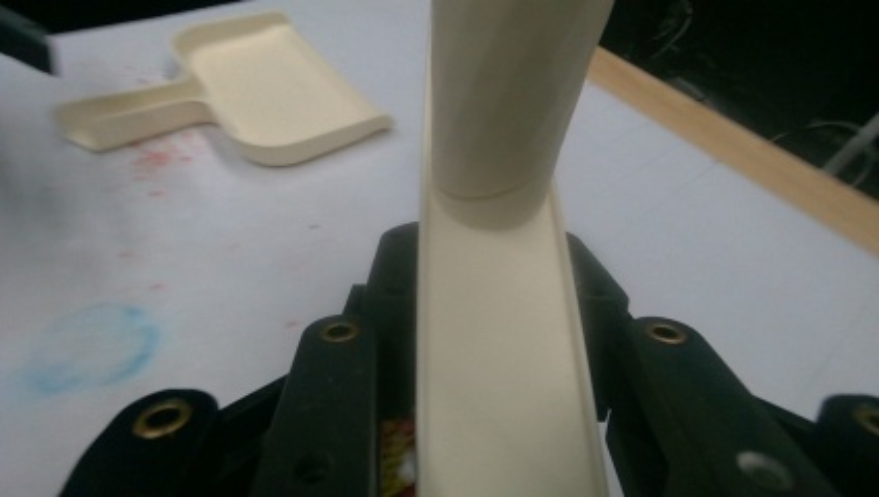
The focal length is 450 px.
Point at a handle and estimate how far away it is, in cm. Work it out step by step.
Pixel: (104, 121)
Endpoints: (128, 92), (138, 138)
Size in the image = sqrt((138 - 128)^2 + (138 - 92)^2) = 47 px
Physical size: about 3.0 cm
Depth = focal length * physical size / size in the image = 450 * 3.0 / 47 = 28.7 cm
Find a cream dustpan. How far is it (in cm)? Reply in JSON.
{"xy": [258, 85], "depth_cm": 33.4}
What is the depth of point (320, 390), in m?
0.06
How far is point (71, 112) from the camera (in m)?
0.27
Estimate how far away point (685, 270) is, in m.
0.26
